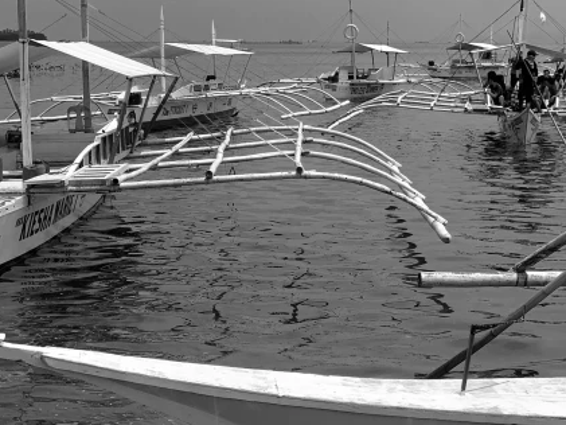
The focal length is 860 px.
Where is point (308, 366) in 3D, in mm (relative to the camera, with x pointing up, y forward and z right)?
(-1558, 8884, 262)

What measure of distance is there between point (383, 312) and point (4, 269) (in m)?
5.23

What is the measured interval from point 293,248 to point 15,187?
4588 millimetres

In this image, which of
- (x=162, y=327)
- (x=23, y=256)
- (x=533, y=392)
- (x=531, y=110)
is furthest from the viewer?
(x=531, y=110)

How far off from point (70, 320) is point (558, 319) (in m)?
5.77

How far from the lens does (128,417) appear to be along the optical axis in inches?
300

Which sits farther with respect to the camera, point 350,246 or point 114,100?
point 114,100

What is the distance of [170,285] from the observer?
11.9 meters

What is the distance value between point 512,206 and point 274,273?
7211 mm

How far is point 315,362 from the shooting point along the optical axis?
9022mm

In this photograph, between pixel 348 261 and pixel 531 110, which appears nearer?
pixel 348 261

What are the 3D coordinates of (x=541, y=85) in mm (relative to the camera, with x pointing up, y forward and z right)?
(4570, 30636, 9302)

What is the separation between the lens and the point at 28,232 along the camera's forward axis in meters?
12.5

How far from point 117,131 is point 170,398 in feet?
33.7

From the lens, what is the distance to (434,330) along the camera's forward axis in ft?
32.8

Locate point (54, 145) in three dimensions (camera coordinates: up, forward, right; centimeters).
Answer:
(121, 1579, -415)

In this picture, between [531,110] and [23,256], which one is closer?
[23,256]

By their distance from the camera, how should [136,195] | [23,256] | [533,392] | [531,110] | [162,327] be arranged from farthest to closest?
[531,110], [136,195], [23,256], [162,327], [533,392]

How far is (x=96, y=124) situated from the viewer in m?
30.0

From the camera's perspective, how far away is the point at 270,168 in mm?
24667

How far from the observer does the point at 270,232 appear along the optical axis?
1536cm

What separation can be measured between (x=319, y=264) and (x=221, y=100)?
75.0ft

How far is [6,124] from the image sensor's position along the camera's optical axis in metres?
17.7
